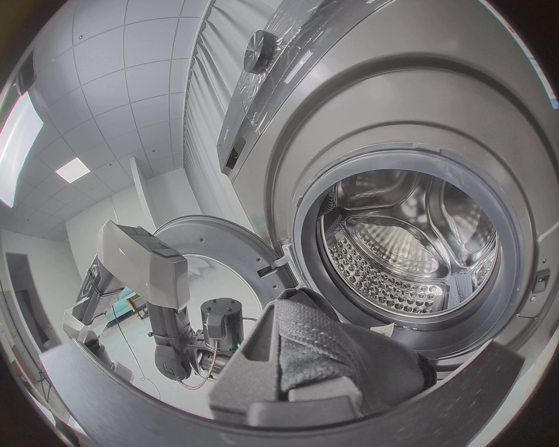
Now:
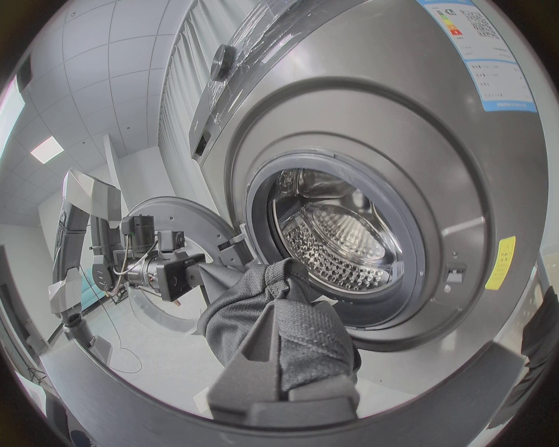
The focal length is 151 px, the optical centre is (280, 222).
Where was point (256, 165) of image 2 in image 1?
[310, 172]
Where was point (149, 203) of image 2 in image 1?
[178, 223]
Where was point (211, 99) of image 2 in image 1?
[245, 97]
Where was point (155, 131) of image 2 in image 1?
[180, 153]
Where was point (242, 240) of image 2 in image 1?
[285, 264]
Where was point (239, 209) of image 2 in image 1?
[282, 227]
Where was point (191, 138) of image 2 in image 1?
[220, 151]
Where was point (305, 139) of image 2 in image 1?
[388, 132]
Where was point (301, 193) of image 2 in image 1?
[342, 206]
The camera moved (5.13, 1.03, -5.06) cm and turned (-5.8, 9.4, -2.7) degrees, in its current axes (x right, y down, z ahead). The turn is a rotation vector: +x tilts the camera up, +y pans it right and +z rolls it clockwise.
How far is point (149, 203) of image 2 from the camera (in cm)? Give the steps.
Match in image 1: (178, 223)
Lens distortion: too large to triangulate
Depth ≈ 31.5 cm
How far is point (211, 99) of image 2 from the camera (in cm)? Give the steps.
Match in image 1: (245, 97)
Lens distortion: too large to triangulate
Depth ≈ 21.3 cm
